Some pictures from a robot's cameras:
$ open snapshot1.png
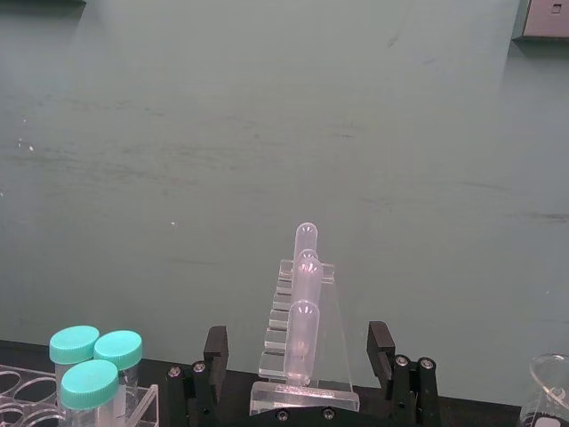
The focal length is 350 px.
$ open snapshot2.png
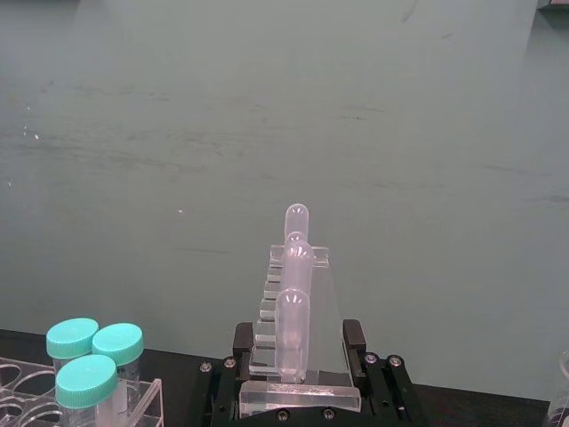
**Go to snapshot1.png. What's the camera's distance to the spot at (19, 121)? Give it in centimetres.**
74.4 cm

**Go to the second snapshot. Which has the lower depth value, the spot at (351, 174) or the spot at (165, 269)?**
the spot at (351, 174)

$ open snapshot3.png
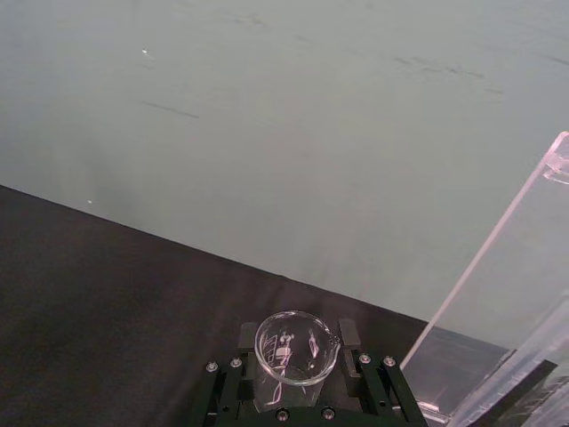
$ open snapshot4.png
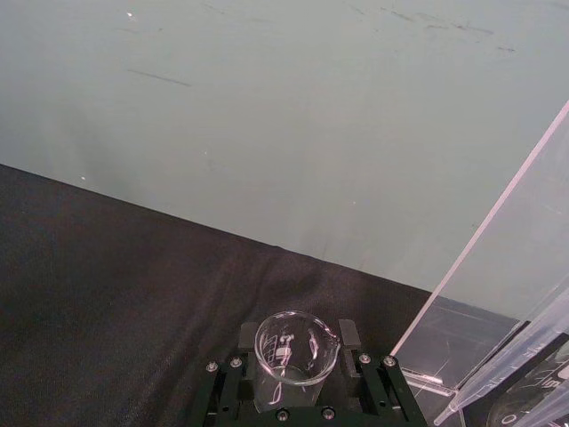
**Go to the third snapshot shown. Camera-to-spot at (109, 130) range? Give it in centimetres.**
69.1 cm

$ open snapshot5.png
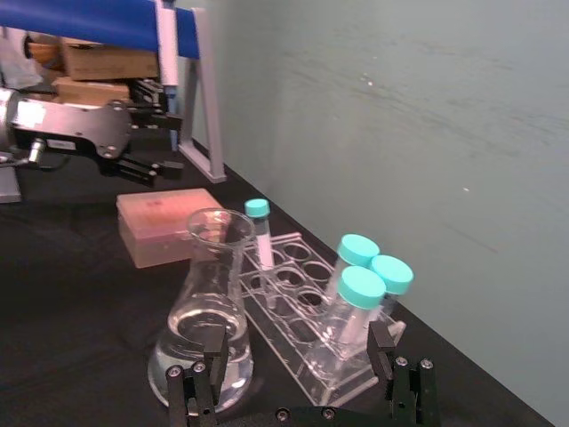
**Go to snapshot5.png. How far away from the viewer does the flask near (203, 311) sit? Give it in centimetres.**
24.4 cm

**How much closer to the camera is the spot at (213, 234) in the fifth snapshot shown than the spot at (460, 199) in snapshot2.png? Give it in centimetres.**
41.3 cm

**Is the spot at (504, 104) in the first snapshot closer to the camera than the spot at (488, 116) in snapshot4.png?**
no

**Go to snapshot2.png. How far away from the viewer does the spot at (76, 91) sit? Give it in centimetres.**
70.9 cm

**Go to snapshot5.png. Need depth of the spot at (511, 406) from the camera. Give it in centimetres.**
33.5 cm

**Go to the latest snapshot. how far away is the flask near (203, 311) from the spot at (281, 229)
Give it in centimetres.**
31.1 cm

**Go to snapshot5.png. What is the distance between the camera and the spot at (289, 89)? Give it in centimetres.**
107.8 cm

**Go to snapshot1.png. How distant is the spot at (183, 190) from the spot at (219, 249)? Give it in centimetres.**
15.0 cm

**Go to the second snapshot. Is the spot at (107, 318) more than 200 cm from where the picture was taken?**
no

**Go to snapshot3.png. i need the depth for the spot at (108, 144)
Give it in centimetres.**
70.8 cm

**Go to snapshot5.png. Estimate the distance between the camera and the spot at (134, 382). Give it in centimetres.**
28.1 cm

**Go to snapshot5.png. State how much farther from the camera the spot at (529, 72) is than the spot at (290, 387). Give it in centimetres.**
28.6 cm

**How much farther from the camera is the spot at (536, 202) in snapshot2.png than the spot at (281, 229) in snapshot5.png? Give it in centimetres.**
8.6 cm

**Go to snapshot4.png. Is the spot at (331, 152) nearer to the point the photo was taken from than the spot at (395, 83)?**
no

